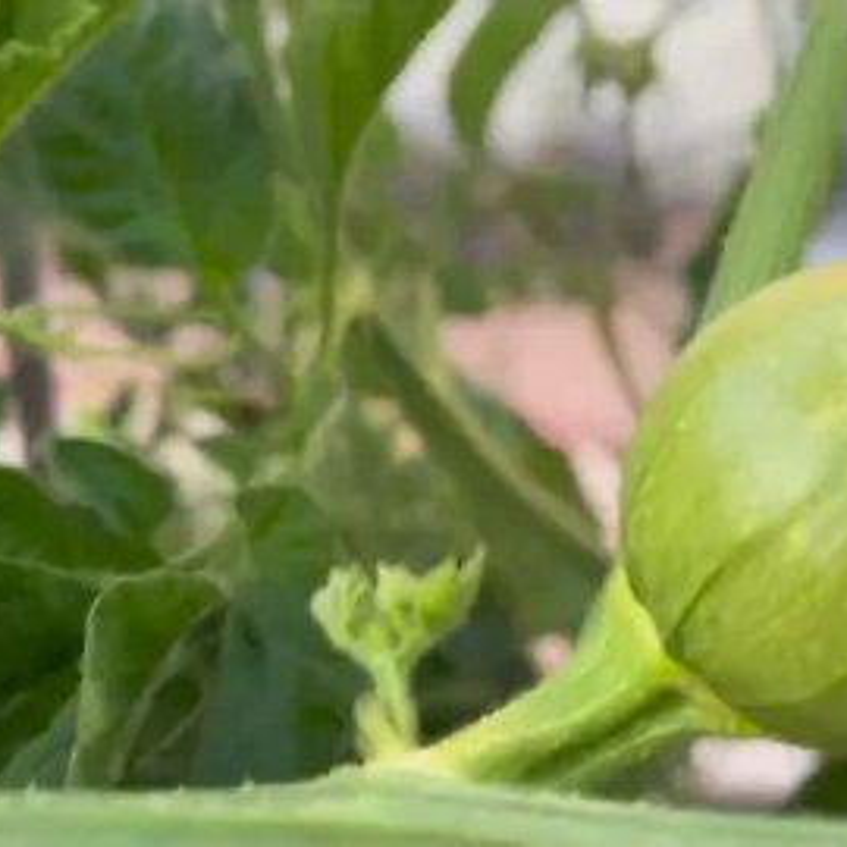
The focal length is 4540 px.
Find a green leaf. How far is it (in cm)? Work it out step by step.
Location: (490, 494)
Edge pixels: (362, 324), (581, 613)
Span in the image = sqrt((581 - 362)**2 + (613 - 324)**2) = 363 px
Actual span ~ 5.4 cm
Distance from the camera = focal length * actual span / span in the image = 4540 * 5.4 / 363 = 67.5 cm
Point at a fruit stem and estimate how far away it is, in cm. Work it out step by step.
Location: (585, 710)
Edge pixels: (374, 767), (682, 669)
Span in the image = sqrt((682 - 374)**2 + (767 - 669)**2) = 323 px
Actual span ~ 3.2 cm
Distance from the camera = focal length * actual span / span in the image = 4540 * 3.2 / 323 = 45.0 cm
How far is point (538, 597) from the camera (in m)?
0.682
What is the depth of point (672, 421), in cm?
43.6
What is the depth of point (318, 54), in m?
0.544
